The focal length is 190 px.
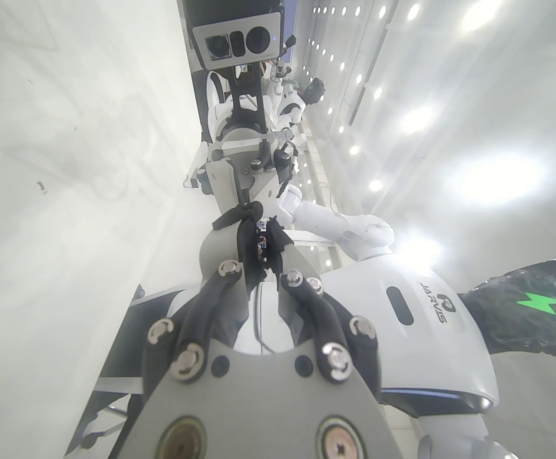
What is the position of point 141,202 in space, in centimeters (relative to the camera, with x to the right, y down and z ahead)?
(-21.9, -4.4, 33.7)

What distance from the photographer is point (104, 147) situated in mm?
257

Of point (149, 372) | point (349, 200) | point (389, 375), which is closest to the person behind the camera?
point (149, 372)

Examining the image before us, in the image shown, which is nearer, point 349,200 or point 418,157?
point 418,157

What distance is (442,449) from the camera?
32.5cm

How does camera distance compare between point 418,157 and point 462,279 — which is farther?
point 418,157

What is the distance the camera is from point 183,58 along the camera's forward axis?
486 mm

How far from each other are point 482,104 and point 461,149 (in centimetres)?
64.6

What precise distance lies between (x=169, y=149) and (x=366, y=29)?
7.01 m

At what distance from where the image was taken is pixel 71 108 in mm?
209

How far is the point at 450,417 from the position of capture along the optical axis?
0.34m

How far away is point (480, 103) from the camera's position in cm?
299.9

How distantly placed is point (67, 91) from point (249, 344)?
43.2 cm

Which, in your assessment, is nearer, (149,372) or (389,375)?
(149,372)

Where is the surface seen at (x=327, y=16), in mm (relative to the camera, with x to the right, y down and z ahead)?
(1659, -5859, 5372)

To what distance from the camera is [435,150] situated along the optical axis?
362.2 centimetres

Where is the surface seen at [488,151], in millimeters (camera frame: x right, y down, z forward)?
(3360, -1165, 2940)

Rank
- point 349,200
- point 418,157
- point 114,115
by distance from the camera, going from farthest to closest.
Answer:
point 349,200 > point 418,157 > point 114,115

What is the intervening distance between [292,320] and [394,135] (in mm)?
5544

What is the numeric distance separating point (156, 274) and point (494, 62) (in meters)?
5.24

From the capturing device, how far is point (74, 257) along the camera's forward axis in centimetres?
21.8

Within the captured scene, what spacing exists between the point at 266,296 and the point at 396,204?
197.31 inches

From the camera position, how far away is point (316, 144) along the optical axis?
21.584 feet
